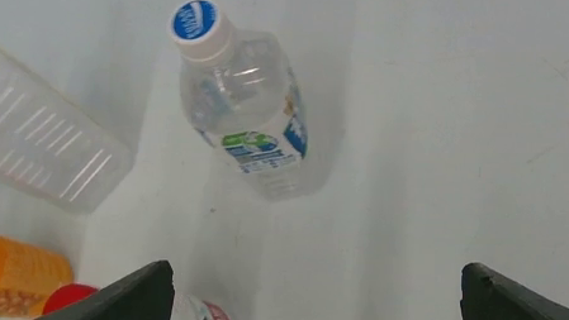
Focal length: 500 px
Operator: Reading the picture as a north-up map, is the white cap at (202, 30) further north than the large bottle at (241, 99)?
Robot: Yes.
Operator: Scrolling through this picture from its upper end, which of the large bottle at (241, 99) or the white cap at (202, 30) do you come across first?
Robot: The white cap.
